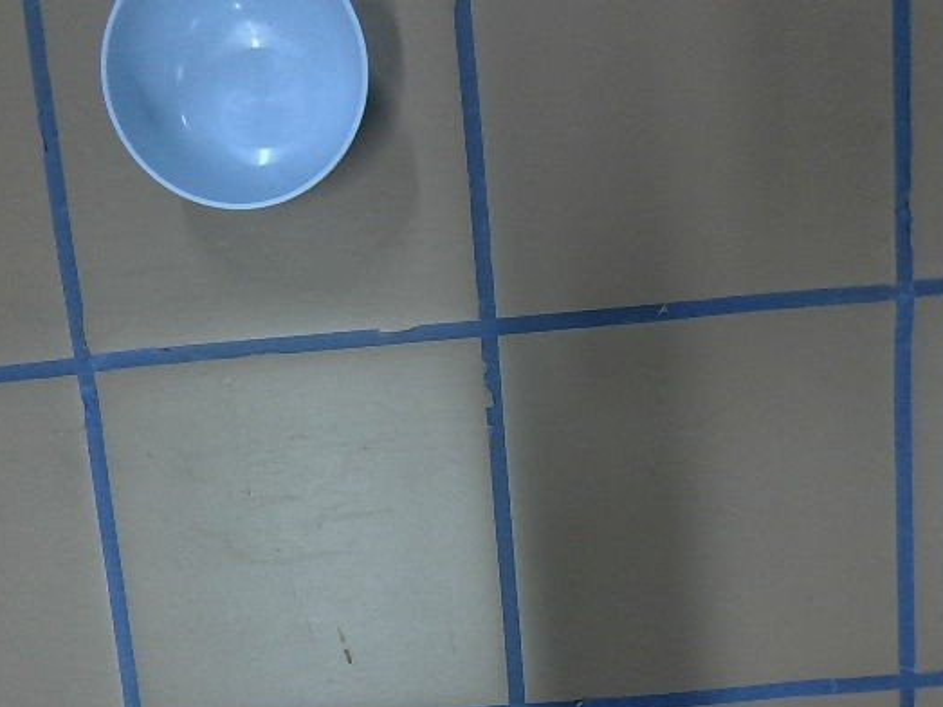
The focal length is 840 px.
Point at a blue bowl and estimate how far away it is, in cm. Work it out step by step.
Location: (237, 94)
Edges: (107, 105), (365, 105)
Apparent size = 365 - 107 = 258 px
Real size: about 13.2 cm
Distance from the camera = focal length * real size / apparent size = 840 * 13.2 / 258 = 43.0 cm
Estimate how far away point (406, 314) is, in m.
0.490
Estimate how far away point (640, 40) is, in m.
0.466
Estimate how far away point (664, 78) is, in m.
0.468
